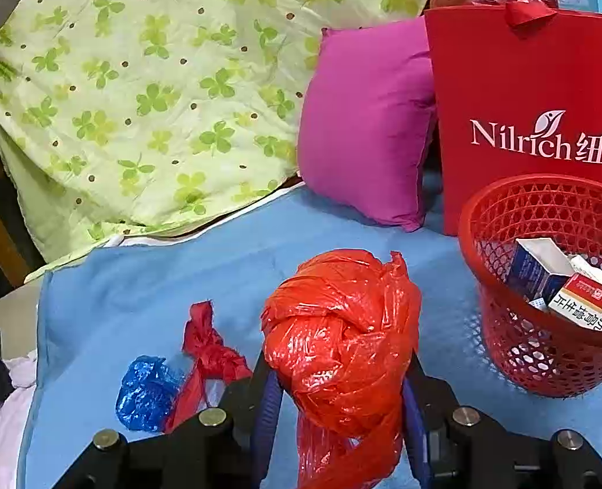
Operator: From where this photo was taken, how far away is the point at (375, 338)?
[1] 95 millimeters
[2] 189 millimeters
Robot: [1] 95 millimeters
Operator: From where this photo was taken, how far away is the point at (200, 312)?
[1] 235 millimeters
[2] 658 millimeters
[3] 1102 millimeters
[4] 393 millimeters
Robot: [4] 393 millimeters
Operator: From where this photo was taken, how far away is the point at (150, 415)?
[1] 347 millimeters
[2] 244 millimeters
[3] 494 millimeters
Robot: [1] 347 millimeters
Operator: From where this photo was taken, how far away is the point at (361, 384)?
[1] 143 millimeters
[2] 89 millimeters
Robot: [2] 89 millimeters
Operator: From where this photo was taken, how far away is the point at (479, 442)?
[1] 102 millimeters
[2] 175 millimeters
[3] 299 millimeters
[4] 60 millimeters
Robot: [4] 60 millimeters
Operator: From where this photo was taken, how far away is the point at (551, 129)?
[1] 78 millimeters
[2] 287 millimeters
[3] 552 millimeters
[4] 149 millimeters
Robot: [2] 287 millimeters
